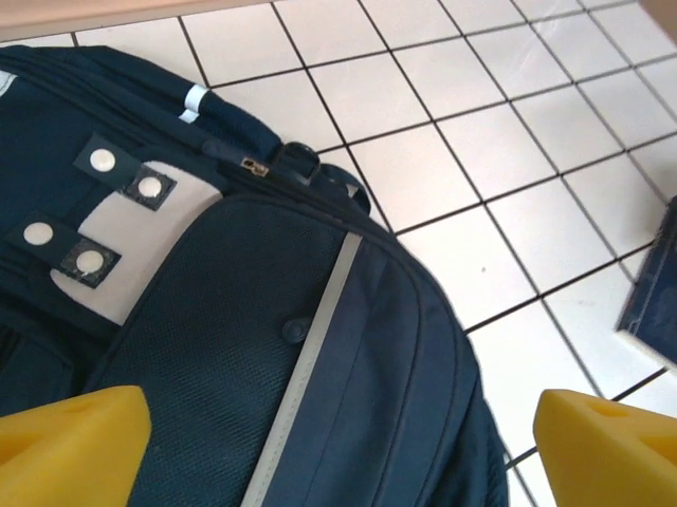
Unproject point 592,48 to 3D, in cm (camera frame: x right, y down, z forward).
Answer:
(31.9, -25.9, 51.5)

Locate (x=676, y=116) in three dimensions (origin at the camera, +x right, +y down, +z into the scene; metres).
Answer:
(0.402, -0.165, 0.491)

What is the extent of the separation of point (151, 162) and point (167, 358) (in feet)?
0.470

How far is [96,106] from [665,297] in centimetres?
50.2

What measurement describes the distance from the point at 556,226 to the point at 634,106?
219 mm

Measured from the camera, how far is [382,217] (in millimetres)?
372

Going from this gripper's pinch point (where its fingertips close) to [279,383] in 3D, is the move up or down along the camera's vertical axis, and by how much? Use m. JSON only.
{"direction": "down", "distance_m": 0.033}

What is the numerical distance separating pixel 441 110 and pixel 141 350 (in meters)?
0.362

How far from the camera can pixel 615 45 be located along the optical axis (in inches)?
20.65

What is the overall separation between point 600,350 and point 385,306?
0.762 ft

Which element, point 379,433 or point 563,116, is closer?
point 379,433

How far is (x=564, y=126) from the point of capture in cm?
45.4

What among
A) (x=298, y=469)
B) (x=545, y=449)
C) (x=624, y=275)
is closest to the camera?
(x=545, y=449)

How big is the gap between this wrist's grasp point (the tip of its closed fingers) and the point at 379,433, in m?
0.146

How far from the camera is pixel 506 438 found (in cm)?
31.5

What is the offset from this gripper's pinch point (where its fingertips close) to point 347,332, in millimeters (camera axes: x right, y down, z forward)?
(5, 9, 143)

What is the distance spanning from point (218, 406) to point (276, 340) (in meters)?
0.044

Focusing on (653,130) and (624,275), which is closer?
(624,275)

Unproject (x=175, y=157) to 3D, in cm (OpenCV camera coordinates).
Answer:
(-11.2, -6.8, 29.0)

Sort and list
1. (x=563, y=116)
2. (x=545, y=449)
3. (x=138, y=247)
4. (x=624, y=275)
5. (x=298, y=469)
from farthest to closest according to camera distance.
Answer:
(x=563, y=116)
(x=624, y=275)
(x=138, y=247)
(x=298, y=469)
(x=545, y=449)

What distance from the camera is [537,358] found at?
344 mm

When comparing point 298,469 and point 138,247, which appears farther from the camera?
point 138,247

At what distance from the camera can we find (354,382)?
0.751 ft

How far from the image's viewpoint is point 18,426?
7.2 centimetres

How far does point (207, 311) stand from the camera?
0.746ft

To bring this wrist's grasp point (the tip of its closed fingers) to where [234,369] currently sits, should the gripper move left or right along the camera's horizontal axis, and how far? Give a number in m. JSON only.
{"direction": "left", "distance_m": 0.054}

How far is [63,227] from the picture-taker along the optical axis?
10.15 inches
